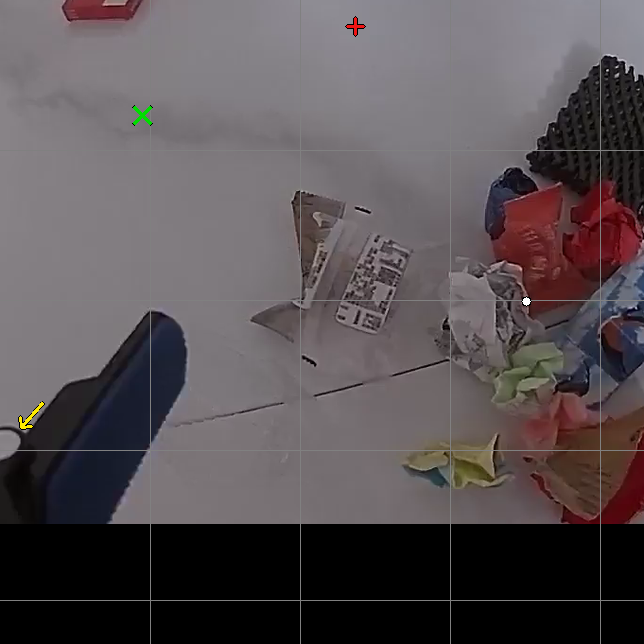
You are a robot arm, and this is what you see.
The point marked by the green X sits 43.5 cm from the camera.
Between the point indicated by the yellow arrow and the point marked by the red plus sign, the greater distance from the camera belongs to the point marked by the red plus sign.
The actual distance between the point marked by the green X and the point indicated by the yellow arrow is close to 25.0 cm.
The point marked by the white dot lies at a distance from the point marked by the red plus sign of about 27.0 cm.
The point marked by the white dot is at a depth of 30.4 cm.
